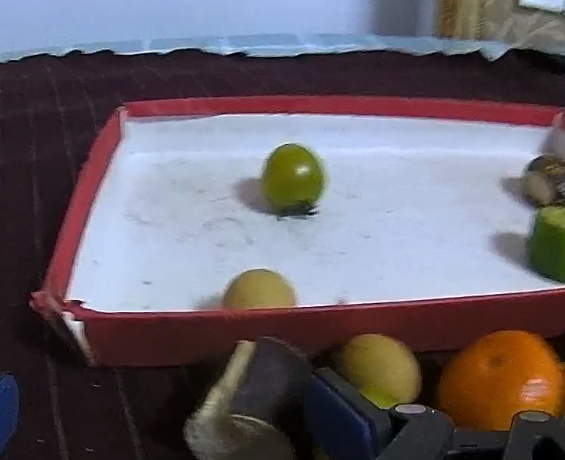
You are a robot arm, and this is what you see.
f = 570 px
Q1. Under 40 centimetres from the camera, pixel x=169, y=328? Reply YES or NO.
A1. YES

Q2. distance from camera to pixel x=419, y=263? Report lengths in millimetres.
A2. Measured from the camera, pixel x=419, y=263 is 270 millimetres away.

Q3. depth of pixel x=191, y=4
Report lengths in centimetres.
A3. Seen from the camera, pixel x=191, y=4 lies at a depth of 85.1 centimetres.

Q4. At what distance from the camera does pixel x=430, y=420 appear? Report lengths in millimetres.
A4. Pixel x=430, y=420 is at a depth of 98 millimetres.

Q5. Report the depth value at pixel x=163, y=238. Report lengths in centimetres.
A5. Along the camera's viewing axis, pixel x=163, y=238 is 27.2 centimetres out.

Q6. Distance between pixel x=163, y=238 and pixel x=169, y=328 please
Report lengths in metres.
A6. The distance from pixel x=163, y=238 to pixel x=169, y=328 is 0.094 metres.

